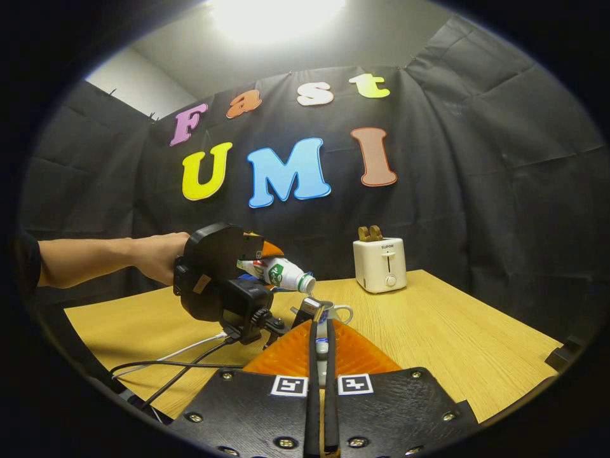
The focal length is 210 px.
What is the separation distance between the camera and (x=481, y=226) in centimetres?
50.2

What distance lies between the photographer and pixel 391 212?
2.499ft

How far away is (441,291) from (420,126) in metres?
0.803

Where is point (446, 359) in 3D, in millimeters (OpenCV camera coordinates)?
(174, 185, 154)

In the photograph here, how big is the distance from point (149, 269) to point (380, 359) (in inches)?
9.79

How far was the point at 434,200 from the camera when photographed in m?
0.683

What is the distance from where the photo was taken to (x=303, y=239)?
0.808 metres

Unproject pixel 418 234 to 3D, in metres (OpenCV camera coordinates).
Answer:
(0.455, 0.022, 0.725)

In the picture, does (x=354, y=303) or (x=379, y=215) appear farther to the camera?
(x=379, y=215)

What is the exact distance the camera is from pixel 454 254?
607 millimetres

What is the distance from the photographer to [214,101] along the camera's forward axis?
1032mm

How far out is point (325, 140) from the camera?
0.826m

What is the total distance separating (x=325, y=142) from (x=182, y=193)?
748mm

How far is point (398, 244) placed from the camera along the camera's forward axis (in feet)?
1.680

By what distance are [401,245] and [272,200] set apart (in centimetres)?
54.2

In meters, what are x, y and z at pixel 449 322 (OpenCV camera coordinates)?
(0.247, 0.181, 0.248)

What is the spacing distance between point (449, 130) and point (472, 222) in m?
0.459

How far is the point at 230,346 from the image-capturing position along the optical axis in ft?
0.951

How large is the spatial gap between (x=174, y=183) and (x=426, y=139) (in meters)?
1.265

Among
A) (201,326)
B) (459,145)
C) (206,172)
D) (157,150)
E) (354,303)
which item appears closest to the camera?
(201,326)

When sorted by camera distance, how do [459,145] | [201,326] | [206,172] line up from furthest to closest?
[206,172] → [459,145] → [201,326]

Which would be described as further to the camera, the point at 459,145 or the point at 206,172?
the point at 206,172

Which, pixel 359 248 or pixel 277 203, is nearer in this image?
pixel 359 248
